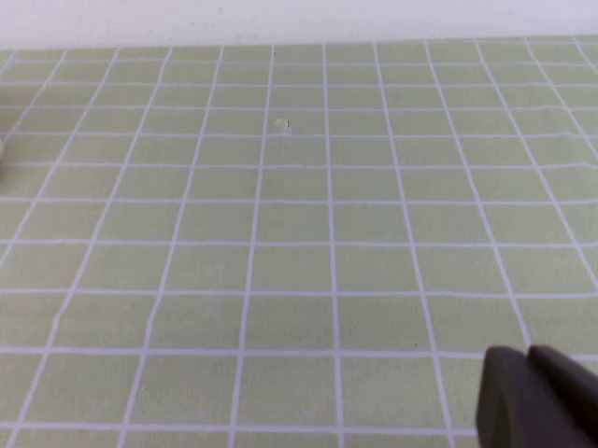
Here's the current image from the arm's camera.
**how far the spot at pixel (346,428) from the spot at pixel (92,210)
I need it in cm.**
About 21.9cm

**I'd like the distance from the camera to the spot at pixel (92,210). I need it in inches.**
About 14.7in

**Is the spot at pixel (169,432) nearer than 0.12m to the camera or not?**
No

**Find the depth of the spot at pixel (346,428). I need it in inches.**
About 10.4in

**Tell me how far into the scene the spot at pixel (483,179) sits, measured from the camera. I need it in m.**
About 0.403m

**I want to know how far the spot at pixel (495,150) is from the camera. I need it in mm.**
About 429mm

